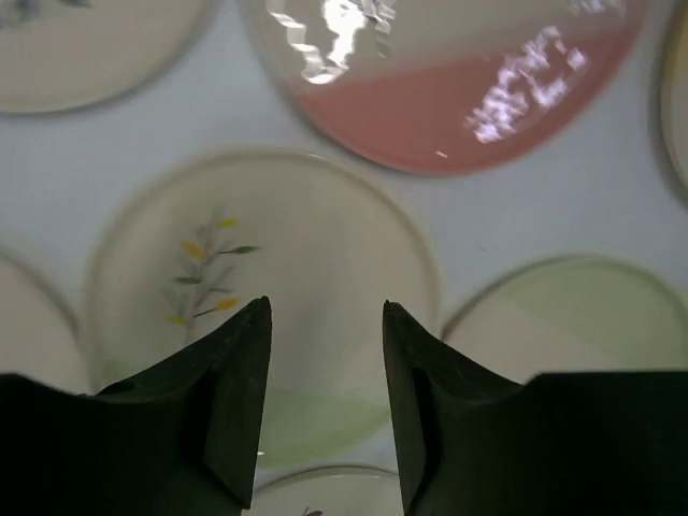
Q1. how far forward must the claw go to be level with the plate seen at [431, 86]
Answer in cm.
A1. Around 13.7 centimeters

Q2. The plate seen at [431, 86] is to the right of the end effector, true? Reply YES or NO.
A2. YES

